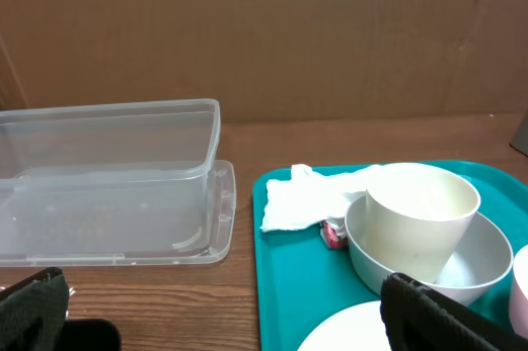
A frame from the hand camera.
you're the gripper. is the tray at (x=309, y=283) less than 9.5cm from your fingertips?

No

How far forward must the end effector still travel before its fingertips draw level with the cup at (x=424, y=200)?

16cm

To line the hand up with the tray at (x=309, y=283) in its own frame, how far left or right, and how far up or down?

7cm right / 15cm down

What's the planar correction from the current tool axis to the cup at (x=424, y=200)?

16cm right / 7cm down

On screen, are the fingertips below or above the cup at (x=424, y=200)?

Below

